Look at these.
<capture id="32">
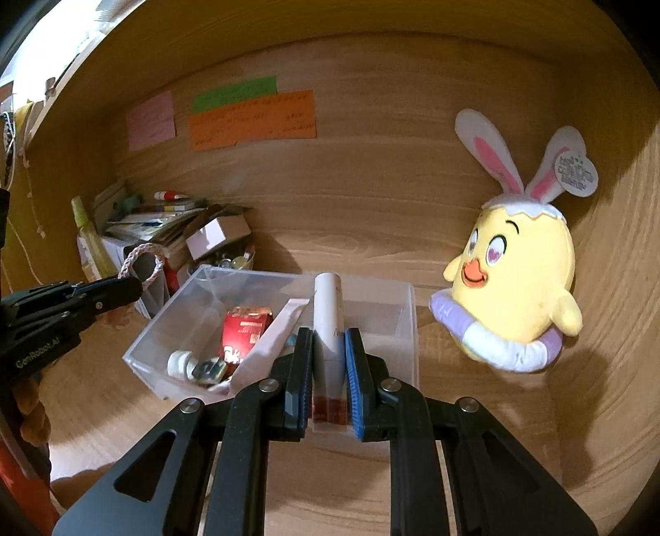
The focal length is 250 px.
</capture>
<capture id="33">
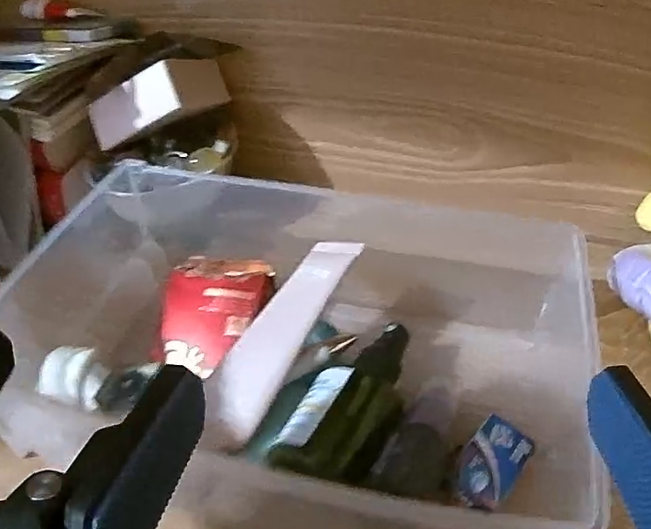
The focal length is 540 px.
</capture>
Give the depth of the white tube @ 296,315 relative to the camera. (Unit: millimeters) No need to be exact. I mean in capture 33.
250 millimeters
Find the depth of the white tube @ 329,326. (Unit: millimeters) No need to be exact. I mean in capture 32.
116 millimeters
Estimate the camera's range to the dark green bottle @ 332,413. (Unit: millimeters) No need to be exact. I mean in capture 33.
211 millimeters
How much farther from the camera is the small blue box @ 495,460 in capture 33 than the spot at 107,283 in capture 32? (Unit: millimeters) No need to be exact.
93 millimeters
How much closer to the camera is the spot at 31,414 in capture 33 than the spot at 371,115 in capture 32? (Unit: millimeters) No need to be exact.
63 millimeters
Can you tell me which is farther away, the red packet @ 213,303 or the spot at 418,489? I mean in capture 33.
the red packet @ 213,303
